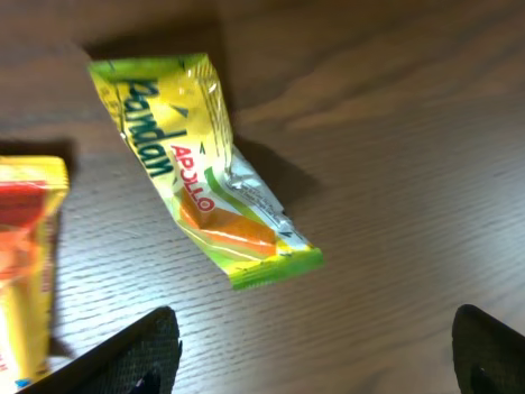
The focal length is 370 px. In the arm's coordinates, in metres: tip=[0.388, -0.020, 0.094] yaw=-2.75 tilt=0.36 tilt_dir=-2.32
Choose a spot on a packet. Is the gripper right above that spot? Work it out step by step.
Packet: at (160, 91)
Where the gripper would land: (257, 235)
Gap right in the image ≈ -0.033 m
Gap up in the image ≈ 0.061 m
Image right, in the arm's axes = (cos(yaw), sin(yaw)) = (cos(-2.75), sin(-2.75)) = (-0.924, -0.382)
Image up, in the arm's axes = (-sin(yaw), cos(yaw)) = (0.382, -0.924)
Move = gap right × image right + gap up × image up = -0.033 × (-0.924, -0.382) + 0.061 × (0.382, -0.924) = (0.054, -0.044) m
New position = tip + move = (0.388, -0.020) + (0.054, -0.044) = (0.442, -0.064) m
Length of the move = √(0.054² + (-0.044)²) = 0.070 m
Lined up (within 0.02 m)? 0.070 ≥ 0.02, so no
